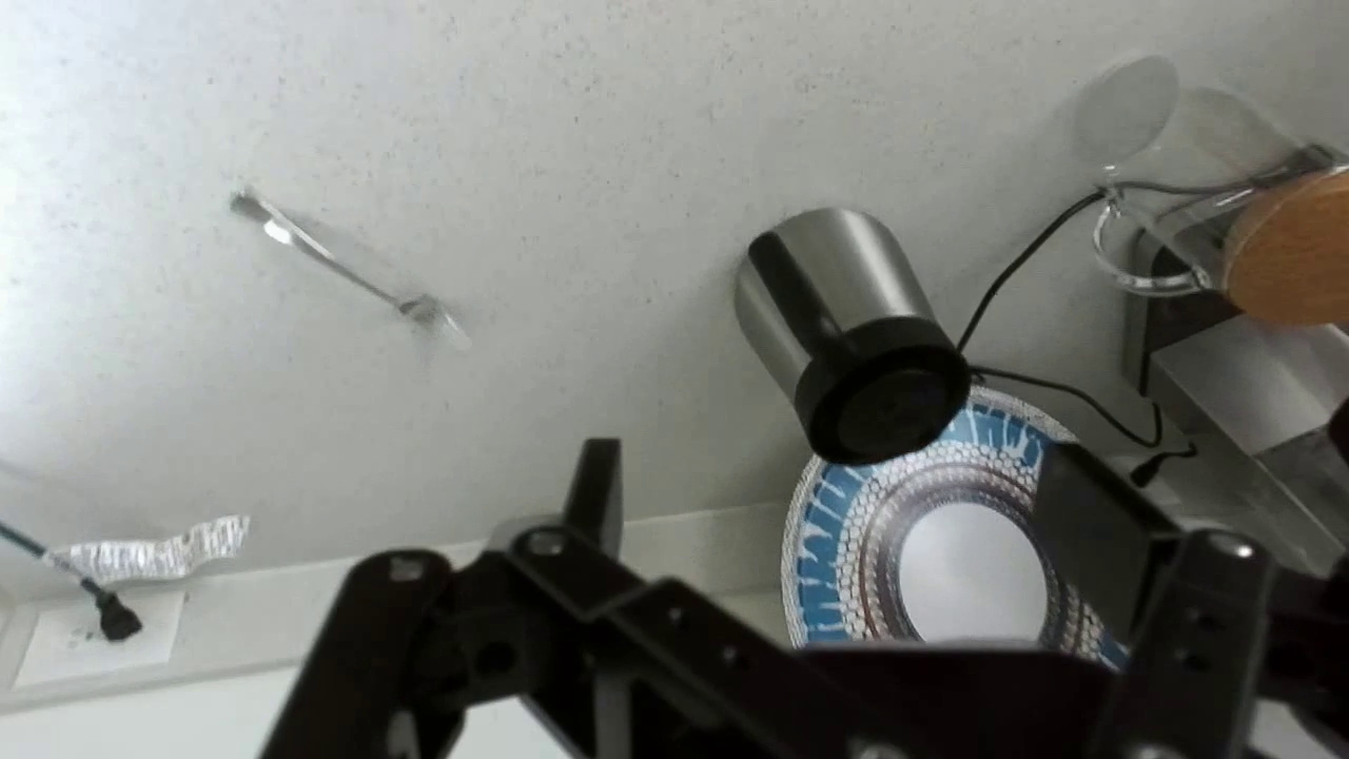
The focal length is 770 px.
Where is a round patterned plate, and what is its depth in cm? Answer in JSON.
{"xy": [970, 569], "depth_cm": 82.0}
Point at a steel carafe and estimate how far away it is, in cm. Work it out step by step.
Location: (844, 307)
Endpoints: (782, 222), (914, 451)
Apparent size = sqrt((914 - 782)**2 + (451 - 222)**2) = 264 px
True size ~ 21.7 cm
Depth = focal length * true size / apparent size = 770 * 21.7 / 264 = 63.3 cm
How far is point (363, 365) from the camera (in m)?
0.656
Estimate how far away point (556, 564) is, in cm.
11.0
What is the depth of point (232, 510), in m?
0.735
